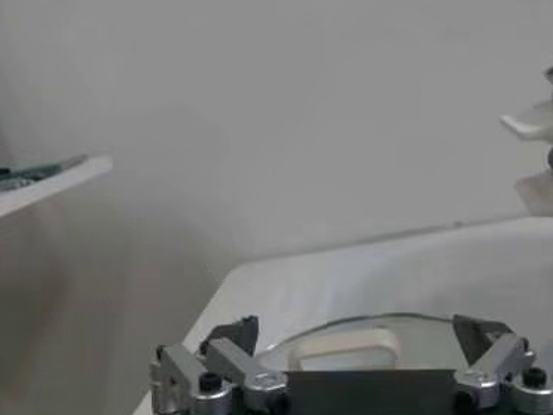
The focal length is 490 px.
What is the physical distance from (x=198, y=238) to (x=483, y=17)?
527mm

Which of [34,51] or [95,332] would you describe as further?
[95,332]

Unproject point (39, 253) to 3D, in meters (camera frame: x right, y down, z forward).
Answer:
(-0.401, 0.079, 0.878)

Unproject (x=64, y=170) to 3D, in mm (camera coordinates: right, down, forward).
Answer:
(-241, -42, 590)

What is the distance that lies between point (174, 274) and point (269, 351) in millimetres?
366

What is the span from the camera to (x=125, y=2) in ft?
2.349

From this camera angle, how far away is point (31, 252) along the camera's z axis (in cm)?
88.0

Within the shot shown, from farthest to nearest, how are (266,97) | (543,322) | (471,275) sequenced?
(266,97) > (471,275) > (543,322)

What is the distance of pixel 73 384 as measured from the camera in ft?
3.123

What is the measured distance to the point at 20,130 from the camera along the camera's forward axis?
815 mm

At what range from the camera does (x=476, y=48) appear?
2.049 feet

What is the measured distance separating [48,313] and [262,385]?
0.863m

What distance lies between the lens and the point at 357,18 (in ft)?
2.131

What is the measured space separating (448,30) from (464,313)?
37.4cm

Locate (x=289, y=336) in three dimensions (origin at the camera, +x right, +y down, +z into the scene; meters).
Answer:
(0.015, 0.137, 0.521)

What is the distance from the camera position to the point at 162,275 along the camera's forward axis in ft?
2.750

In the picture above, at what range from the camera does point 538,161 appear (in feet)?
2.125

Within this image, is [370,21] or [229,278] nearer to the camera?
[370,21]

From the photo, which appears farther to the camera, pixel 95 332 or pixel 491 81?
pixel 95 332

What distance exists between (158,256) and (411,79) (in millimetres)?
486

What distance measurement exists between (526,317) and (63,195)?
2.334 ft

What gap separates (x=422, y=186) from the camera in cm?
69.5

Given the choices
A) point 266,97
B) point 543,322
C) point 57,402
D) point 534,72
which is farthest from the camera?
point 57,402
